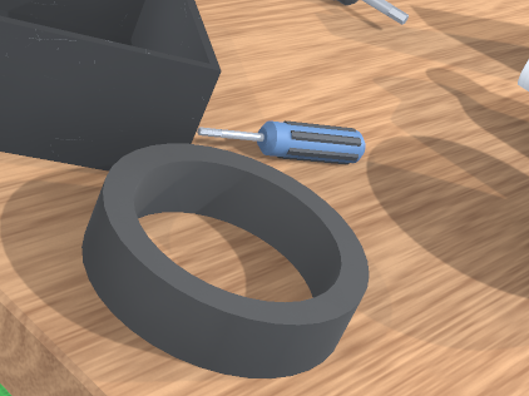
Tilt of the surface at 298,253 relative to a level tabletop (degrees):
90 degrees
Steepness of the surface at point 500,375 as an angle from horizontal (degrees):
0 degrees
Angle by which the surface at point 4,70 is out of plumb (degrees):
0 degrees
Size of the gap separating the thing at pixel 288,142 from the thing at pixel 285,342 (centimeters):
3.5 centimetres
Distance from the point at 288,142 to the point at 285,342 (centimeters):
13.9 centimetres
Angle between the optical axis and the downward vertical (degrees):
60 degrees
